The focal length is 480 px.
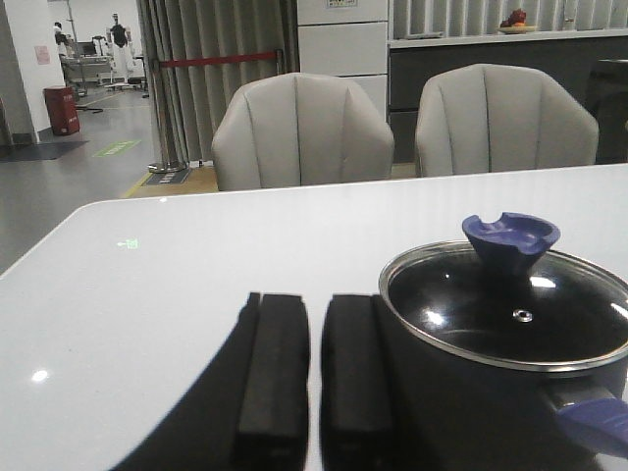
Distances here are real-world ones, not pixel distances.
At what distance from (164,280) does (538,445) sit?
0.55 m

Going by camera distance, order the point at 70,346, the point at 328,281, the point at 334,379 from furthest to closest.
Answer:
the point at 328,281 → the point at 70,346 → the point at 334,379

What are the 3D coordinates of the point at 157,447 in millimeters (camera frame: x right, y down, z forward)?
(-23, 34, 70)

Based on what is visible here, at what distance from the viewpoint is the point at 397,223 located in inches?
27.69

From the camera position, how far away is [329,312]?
11.0 cm

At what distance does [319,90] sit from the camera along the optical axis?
1.35 metres

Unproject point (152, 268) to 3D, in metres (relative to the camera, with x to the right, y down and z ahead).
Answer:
(-0.203, 0.068, 0.604)

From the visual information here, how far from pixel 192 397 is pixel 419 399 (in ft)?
0.12

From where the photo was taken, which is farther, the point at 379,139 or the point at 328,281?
the point at 379,139

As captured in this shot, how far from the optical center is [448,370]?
90mm

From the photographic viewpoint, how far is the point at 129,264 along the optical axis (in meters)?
0.61

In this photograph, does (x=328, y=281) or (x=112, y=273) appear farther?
(x=112, y=273)

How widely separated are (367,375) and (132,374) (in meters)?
0.38

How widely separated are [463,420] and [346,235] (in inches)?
23.33

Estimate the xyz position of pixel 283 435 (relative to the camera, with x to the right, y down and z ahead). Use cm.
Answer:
(-0.5, 3.5, 7.6)

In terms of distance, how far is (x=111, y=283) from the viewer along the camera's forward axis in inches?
22.44

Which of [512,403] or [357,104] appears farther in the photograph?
[357,104]

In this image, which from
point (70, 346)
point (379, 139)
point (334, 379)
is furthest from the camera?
point (379, 139)

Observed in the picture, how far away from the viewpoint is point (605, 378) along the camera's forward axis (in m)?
0.27

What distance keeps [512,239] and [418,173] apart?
96.4 centimetres

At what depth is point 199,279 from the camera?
57.1 cm

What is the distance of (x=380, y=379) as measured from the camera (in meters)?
0.09

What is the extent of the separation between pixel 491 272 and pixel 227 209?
1.741ft
